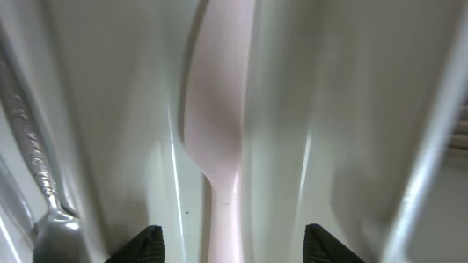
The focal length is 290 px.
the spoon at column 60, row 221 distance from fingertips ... 86 mm
